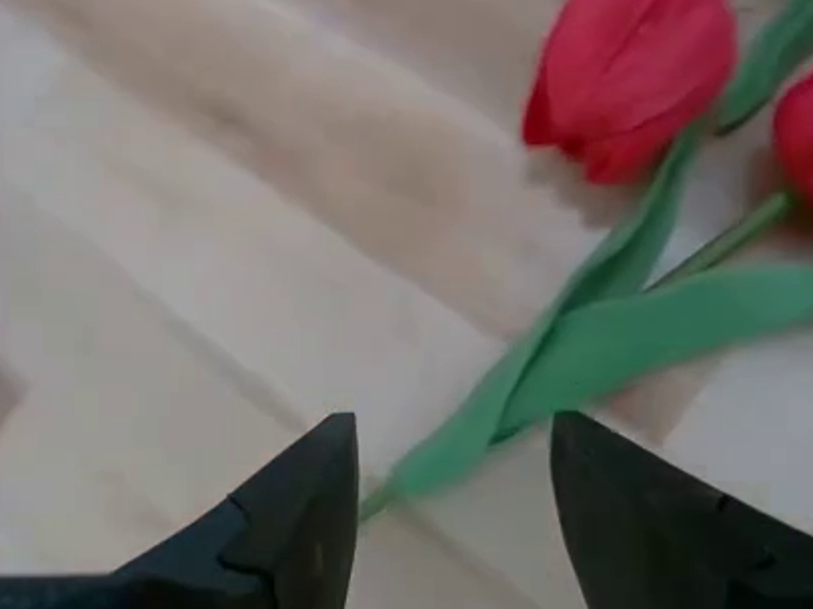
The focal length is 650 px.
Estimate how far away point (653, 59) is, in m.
0.121
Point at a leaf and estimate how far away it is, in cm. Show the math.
Pixel: (623, 337)
Edge pixels: (678, 282), (703, 354)
Apparent size = √((703 - 678)² + (354 - 282)²) = 76 px
Physical size ≈ 1.5 cm
Distance from the camera = focal length · physical size / apparent size = 650 · 1.5 / 76 = 12.8 cm
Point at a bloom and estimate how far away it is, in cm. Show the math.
Pixel: (637, 51)
Edge pixels: (555, 27), (708, 103)
Apparent size = √((708 - 555)² + (103 - 27)²) = 171 px
Physical size ≈ 3.3 cm
Distance from the camera = focal length · physical size / apparent size = 650 · 3.3 / 171 = 12.5 cm
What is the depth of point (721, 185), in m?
0.141
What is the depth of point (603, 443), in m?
0.091
